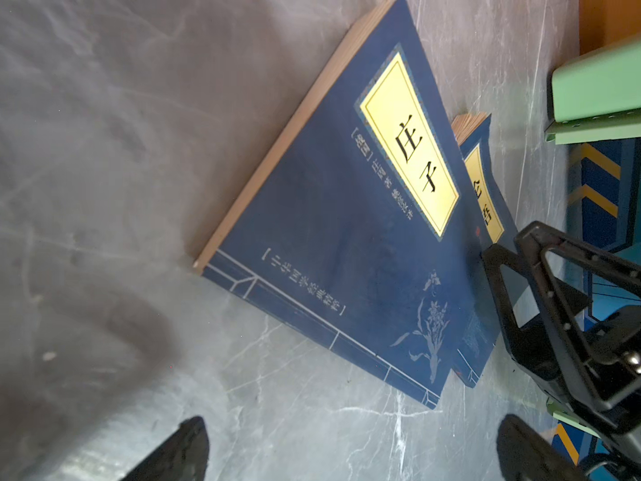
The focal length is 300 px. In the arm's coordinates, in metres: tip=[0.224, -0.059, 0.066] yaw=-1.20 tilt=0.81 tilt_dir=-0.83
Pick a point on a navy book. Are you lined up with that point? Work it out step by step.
Navy book: pixel (346, 242)
Where the gripper would land if lowered straight down: (259, 363)
Error right in the picture ≈ 0.038 m
Error up in the picture ≈ 0.050 m
Picture right, in the arm's axes = (cos(yaw), sin(yaw)) = (cos(-1.20), sin(-1.20)) = (0.362, -0.932)
Picture up, in the arm's axes = (-sin(yaw), cos(yaw)) = (0.932, 0.362)
Move = error right · picture right + error up · picture up = 0.038 · (0.362, -0.932) + 0.050 · (0.932, 0.362) = (0.060, -0.017) m
New position = tip + move = (0.224, -0.059) + (0.060, -0.017) = (0.284, -0.076) m
Length of the move = √(0.060² + (-0.017)²) = 0.062 m
Lined up (within 0.02 m)? 0.062 ≥ 0.02, so no
